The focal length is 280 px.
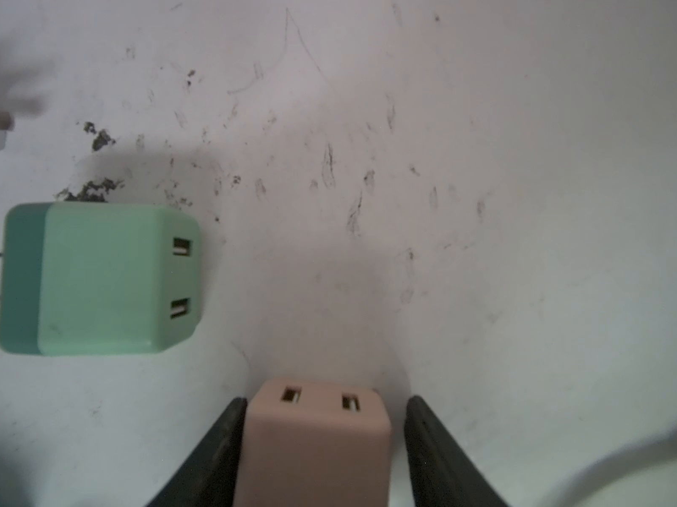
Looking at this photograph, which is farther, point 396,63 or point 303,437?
point 396,63

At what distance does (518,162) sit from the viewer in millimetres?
103

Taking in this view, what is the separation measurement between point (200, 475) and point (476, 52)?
14.7 centimetres

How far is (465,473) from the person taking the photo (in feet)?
0.215

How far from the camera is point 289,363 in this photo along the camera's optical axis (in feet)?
0.329

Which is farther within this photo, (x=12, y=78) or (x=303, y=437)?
(x=12, y=78)

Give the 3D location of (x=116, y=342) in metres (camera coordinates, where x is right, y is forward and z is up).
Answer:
(-0.061, 0.076, -0.023)

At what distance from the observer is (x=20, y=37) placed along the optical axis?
0.105 metres

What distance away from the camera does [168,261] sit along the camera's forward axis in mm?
80

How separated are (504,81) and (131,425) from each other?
176 mm

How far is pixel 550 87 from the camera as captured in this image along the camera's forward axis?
10.4 cm

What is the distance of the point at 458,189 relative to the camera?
10.3cm

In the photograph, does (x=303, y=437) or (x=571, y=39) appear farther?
(x=571, y=39)

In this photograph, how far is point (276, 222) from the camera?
0.102m

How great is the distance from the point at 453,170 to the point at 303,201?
5.4 centimetres

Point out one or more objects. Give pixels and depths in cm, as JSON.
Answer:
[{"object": "pale pink plug", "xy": [317, 438], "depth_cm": 7.5}, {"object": "green plug", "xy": [97, 281], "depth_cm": 7.5}]

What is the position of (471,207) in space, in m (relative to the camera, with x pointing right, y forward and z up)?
(0.047, 0.102, 0.015)

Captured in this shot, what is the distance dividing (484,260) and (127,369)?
0.132 m
